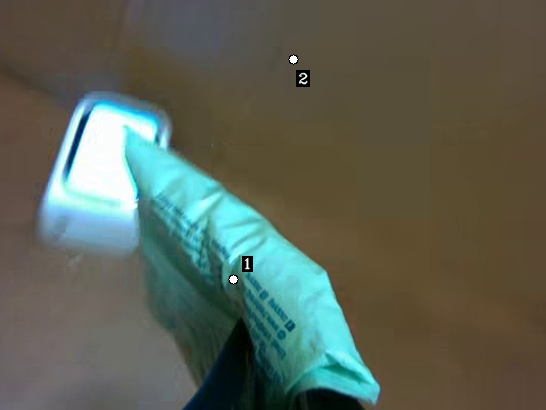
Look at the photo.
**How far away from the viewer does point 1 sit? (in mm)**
88 mm

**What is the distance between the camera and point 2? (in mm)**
350 mm

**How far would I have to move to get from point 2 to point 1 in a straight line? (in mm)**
306 mm

